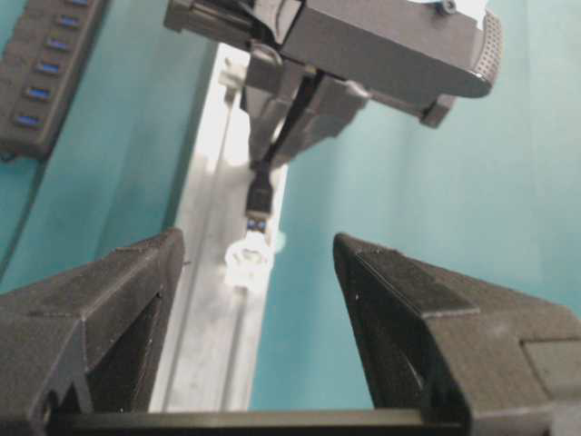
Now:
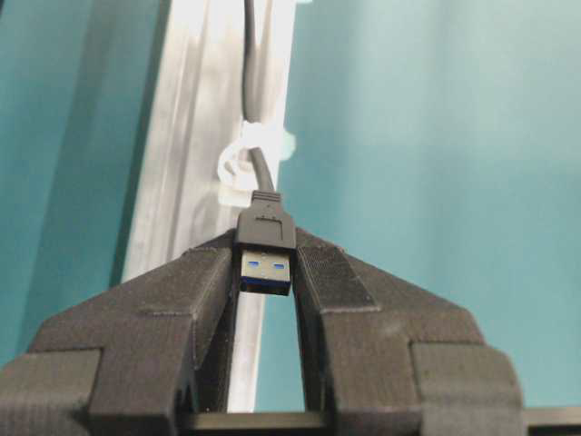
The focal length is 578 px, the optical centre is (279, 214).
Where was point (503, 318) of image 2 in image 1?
hidden
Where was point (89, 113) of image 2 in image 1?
[127, 207]
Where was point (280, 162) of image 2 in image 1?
[275, 254]
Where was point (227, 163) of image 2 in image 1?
[234, 253]
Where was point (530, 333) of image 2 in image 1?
hidden
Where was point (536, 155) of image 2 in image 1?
[476, 263]
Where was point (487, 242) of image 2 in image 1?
hidden
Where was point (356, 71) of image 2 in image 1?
[337, 188]
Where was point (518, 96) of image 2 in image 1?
[464, 216]
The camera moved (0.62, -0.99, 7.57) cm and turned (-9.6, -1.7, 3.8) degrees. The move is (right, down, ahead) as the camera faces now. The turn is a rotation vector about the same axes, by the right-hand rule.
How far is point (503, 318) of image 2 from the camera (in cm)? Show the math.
Same point in image 1: hidden, so can't triangulate
Depth: about 27.8 cm
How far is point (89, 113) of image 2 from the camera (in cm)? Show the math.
Same point in image 1: (127, 207)
Lens distortion: small
Without the rotation = (127, 207) rotated by (9.6, 1.7, -3.8) degrees = (140, 119)
Shift in x = 140 - 89 = 51 px
Pixels from centre = 140 - 279 = -139 px
Depth = (focal length * move right - pixels from centre * move ahead) / shift = (578 * 0.62 - (-139) * 7.57) / 51 = (358.36 - (-1052.23)) / 51 = 1410.59 / 51 = 27.7 cm
